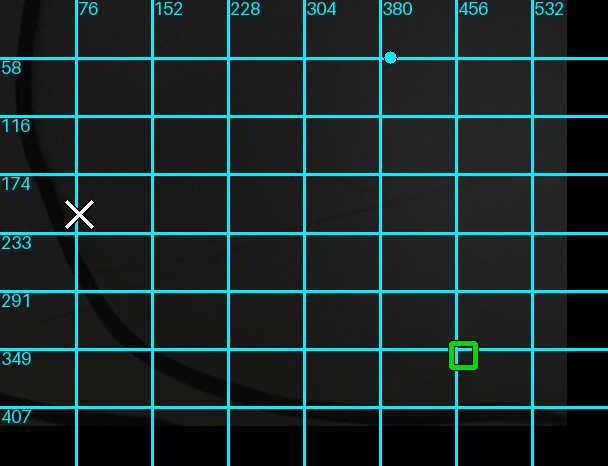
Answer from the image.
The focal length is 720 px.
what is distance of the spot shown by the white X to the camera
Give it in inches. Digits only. 3.4
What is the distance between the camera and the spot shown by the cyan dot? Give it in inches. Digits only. 3.5
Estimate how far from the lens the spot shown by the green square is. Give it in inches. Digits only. 3.7
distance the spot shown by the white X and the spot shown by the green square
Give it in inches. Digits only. 2.0
